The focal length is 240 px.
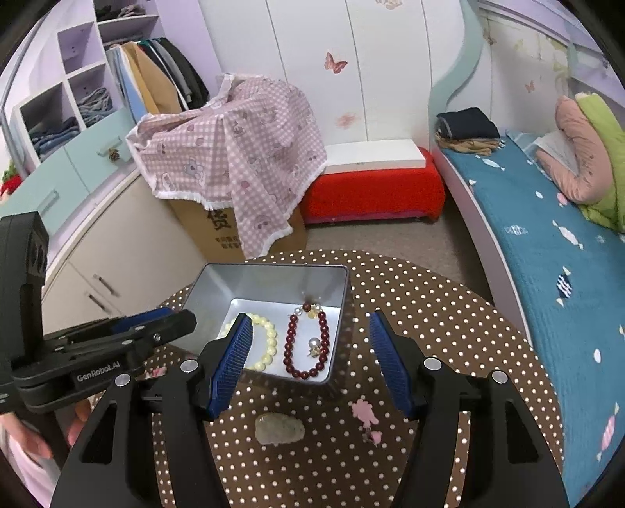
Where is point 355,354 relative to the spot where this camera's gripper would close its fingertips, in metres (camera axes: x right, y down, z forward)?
(0.042, 0.050, 0.076)

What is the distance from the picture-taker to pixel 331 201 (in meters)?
1.232

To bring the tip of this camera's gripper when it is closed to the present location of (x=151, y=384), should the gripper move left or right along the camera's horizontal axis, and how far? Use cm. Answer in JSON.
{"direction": "left", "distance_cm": 5.9}

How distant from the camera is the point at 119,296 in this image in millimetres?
672

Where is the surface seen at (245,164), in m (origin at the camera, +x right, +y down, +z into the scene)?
(-0.193, -0.294, 0.691)

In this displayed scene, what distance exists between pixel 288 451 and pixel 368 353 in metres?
0.115

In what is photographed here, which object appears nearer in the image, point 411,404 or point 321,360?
point 411,404

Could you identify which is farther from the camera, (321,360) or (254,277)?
(254,277)

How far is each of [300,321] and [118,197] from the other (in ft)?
2.843

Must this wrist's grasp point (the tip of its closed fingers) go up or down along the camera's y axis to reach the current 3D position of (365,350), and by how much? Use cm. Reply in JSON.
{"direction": "down", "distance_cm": 4.6}

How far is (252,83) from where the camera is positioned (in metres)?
0.952

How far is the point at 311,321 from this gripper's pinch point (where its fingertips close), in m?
0.110

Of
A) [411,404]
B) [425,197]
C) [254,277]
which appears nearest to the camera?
[411,404]

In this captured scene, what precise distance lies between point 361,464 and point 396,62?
149.0 cm

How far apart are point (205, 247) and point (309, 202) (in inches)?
23.01

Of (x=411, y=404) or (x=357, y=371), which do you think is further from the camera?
(x=357, y=371)

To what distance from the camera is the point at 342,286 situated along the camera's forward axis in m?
0.206

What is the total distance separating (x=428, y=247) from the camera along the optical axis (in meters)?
1.162

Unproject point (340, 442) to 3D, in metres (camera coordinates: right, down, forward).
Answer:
(0.026, 0.147, 0.154)

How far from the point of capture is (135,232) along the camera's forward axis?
755 mm

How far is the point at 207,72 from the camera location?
3.193ft

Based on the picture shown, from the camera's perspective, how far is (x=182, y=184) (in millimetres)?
788

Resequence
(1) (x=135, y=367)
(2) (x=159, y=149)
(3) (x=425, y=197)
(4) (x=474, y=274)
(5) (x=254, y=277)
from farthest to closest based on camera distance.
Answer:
(3) (x=425, y=197)
(4) (x=474, y=274)
(2) (x=159, y=149)
(5) (x=254, y=277)
(1) (x=135, y=367)

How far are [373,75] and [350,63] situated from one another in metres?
0.141

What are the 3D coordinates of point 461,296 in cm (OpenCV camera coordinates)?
(15.9, 3.8, 21.2)

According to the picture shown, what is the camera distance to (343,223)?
141.8 cm

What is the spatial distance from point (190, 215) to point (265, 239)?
388 mm
